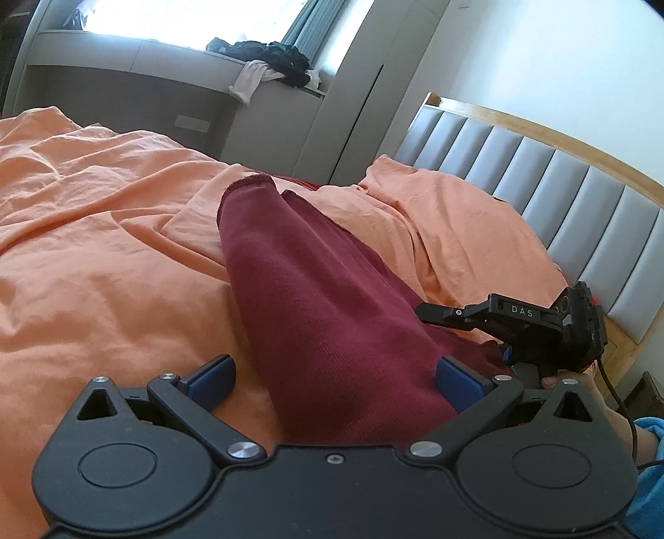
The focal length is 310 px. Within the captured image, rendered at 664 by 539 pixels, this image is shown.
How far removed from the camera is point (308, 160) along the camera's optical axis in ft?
6.063

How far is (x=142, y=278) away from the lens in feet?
0.494

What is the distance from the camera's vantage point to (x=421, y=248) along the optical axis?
52.5 cm

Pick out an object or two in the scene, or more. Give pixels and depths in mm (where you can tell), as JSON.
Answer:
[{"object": "orange bed cover", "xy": [103, 257], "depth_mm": 162}, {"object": "dark red knit garment", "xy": [324, 297]}, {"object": "grey padded headboard", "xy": [560, 199], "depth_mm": 893}, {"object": "orange pillow", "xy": [449, 224], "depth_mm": 649}, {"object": "window ledge", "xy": [166, 57]}]

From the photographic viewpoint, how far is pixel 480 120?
118.1 centimetres

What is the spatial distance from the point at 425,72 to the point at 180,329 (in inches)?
89.20

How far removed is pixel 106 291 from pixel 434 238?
0.544 metres

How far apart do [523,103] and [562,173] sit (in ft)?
2.045

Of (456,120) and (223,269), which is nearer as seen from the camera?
(223,269)

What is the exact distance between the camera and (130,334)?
121mm

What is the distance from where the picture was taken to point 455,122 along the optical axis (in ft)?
4.170

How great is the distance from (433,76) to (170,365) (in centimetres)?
220.8

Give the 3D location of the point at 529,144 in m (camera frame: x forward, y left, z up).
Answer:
(0.986, -0.767, 0.586)

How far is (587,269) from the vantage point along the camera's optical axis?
819 millimetres

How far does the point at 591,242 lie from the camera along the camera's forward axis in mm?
801

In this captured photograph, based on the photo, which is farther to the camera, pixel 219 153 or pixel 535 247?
pixel 219 153

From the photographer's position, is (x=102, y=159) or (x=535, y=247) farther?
(x=535, y=247)

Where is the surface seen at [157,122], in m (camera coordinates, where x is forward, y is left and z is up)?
(1.615, 1.234, 1.134)
